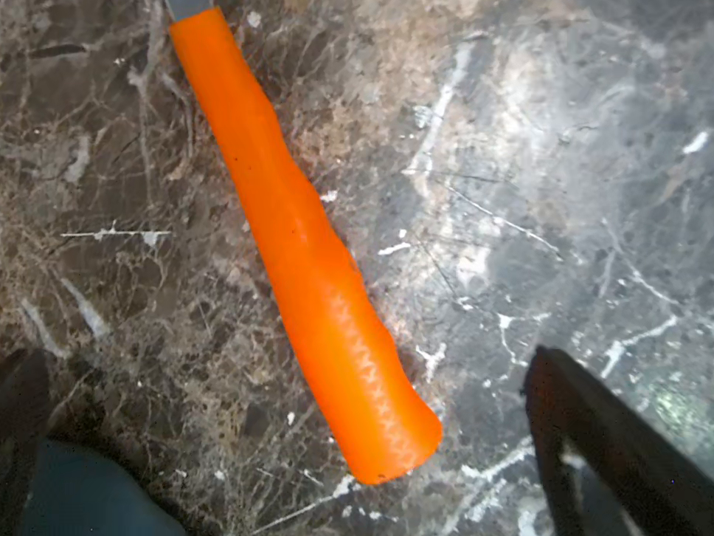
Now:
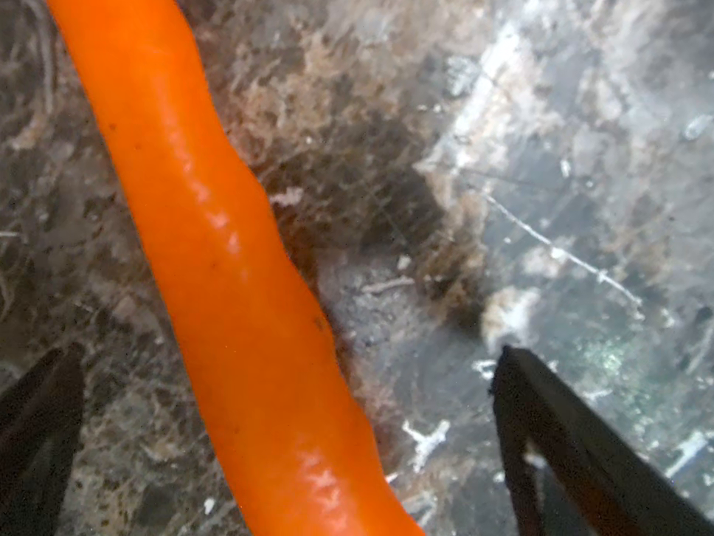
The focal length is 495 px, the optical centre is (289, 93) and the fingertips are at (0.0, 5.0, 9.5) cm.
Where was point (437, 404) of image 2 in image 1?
[436, 331]
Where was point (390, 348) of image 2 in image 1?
[401, 292]
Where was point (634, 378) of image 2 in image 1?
[564, 303]
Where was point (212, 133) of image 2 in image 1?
[286, 159]
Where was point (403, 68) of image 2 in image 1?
[389, 115]
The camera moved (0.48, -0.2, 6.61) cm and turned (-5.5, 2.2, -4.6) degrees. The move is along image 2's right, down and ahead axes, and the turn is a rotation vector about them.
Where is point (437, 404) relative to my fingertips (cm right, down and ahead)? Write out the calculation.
In image 1: (436, 331)
Lens distortion: small
Without the rotation = (436, 331) rotated by (5.5, -2.2, 4.6) degrees = (393, 283)
Disparity in y = 283 - 404 = -121 px
Pixels from centre = 283 - 93 = 190 px
Depth = (focal length * move down - pixels from centre * move ahead) / disparity = (495 * (-0.2) - 190 * 6.61) / (-121) = (-99 - 1255.9) / (-121) = -1354.9 / (-121) = 11.2 cm
Right of the camera ≈ 3.4 cm
Down from the camera ≈ 6.6 cm
Offset = (right, down, depth) - fingertips = (3.4, 6.6, 11.2) - (0.0, 5.0, 9.5) = (3.4, 1.6, 1.7) cm
If I closed now, would that point be between the fingertips? no
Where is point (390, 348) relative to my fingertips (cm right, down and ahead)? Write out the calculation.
In image 1: (401, 292)
Lens distortion: small
Without the rotation = (401, 292) rotated by (5.5, -2.2, 4.6) degrees = (364, 245)
Disparity in y = 245 - 348 = -103 px
Pixels from centre = 245 - 93 = 152 px
Depth = (focal length * move down - pixels from centre * move ahead) / disparity = (495 * (-0.2) - 152 * 6.61) / (-103) = (-99 - 1004.72) / (-103) = -1103.72 / (-103) = 10.7 cm
Right of the camera ≈ 2.2 cm
Down from the camera ≈ 5.2 cm
Offset = (right, down, depth) - fingertips = (2.2, 5.2, 10.7) - (0.0, 5.0, 9.5) = (2.2, 0.2, 1.2) cm
If I closed now, would that point be between the fingertips? maybe
